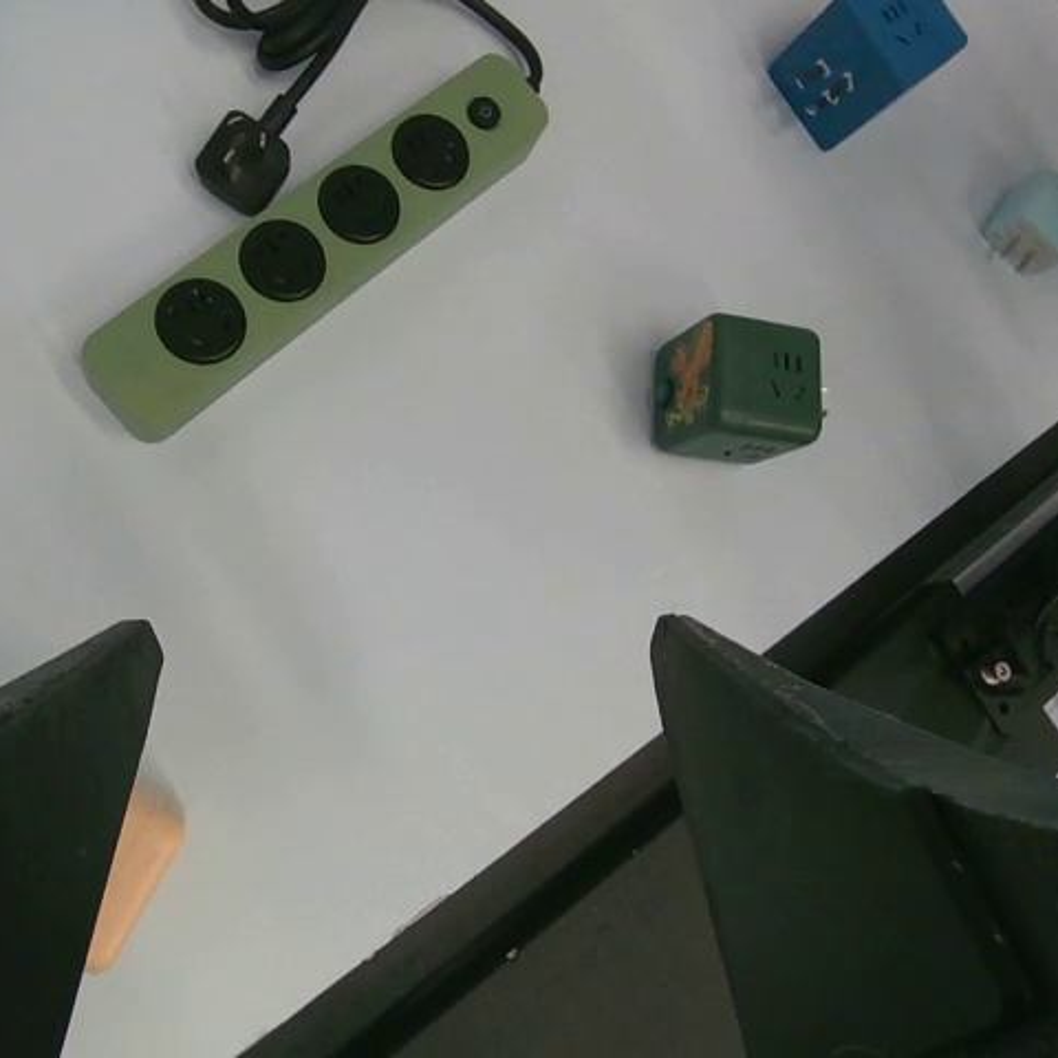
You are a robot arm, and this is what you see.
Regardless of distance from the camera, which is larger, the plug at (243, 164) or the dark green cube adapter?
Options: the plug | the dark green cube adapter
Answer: the dark green cube adapter
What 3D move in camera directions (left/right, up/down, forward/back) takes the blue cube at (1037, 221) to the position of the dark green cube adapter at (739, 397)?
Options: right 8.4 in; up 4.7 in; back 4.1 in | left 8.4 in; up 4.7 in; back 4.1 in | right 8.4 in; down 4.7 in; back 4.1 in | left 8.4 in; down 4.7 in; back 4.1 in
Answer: left 8.4 in; down 4.7 in; back 4.1 in
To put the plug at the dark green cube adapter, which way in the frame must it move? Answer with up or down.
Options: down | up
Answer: down
